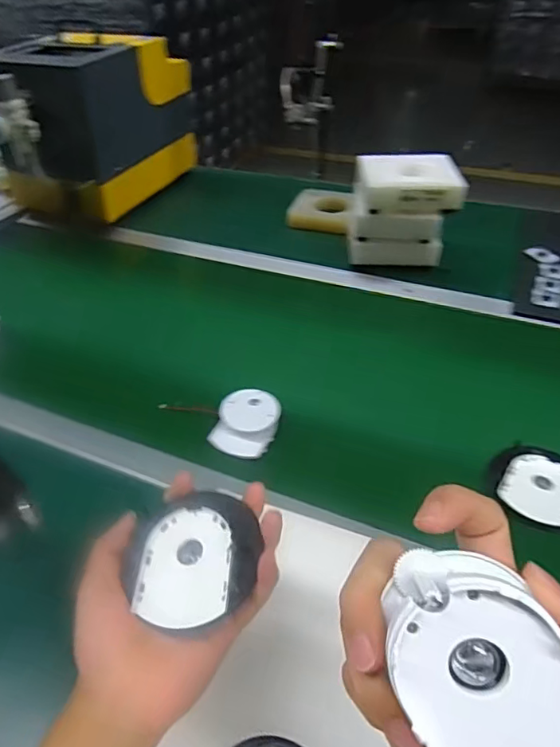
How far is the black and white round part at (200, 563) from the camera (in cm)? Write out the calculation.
Edge pixels: (192, 491), (191, 637)
Actual size ≈ 9.5 cm
Size in the image = √((192 - 191)² + (637 - 491)²) = 146 px
Focal length ≈ 530 px
Distance = focal length · actual size / size in the image = 530 · 9.5 / 146 = 34.5 cm
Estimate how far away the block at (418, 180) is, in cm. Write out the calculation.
Edge pixels: (353, 186), (468, 183)
Actual size ≈ 17.9 cm
Size in the image = √((468 - 353)² + (186 - 183)²) = 115 px
Distance = focal length · actual size / size in the image = 530 · 17.9 / 115 = 82.5 cm
